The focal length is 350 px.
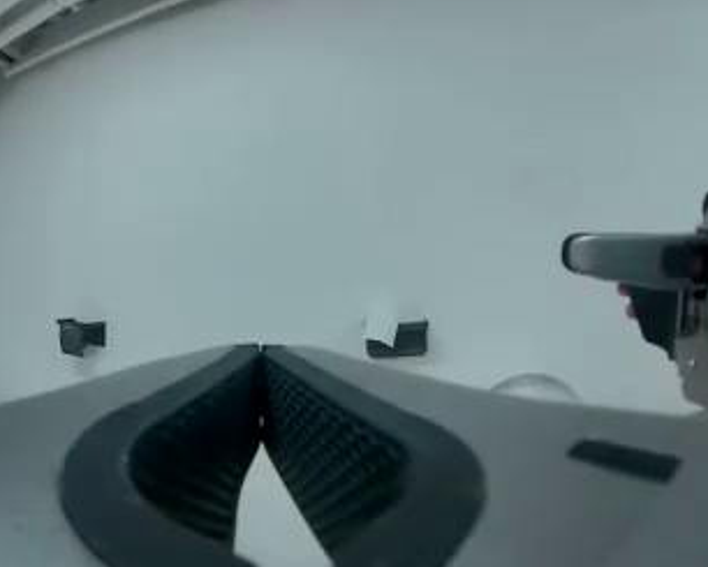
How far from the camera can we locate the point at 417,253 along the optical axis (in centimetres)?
104.8

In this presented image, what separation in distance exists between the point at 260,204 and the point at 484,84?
84.1 centimetres

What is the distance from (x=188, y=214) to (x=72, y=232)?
610mm

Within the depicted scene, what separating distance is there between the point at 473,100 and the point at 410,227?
1.514ft

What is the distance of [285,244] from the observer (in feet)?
3.560

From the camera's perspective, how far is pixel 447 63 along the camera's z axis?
1033mm

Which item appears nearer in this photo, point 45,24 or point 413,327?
point 413,327

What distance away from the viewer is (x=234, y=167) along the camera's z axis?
1101 millimetres

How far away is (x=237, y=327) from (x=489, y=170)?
2.980 ft

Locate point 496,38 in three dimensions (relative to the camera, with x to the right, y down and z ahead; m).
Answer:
(0.544, -0.785, 1.015)

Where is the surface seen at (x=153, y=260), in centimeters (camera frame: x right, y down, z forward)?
(-70.6, -5.0, 113.0)

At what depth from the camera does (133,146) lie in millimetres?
1148

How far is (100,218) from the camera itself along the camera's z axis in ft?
3.802

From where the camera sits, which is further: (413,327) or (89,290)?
(89,290)

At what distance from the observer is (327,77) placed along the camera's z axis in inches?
42.15

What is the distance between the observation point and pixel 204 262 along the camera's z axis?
110.9 cm

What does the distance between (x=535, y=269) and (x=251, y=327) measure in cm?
84.8

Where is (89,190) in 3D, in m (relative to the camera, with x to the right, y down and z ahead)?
(-1.114, -0.334, 1.170)

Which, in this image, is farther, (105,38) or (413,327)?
(105,38)

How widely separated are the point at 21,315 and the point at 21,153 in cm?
89.5

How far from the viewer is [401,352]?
3.183ft
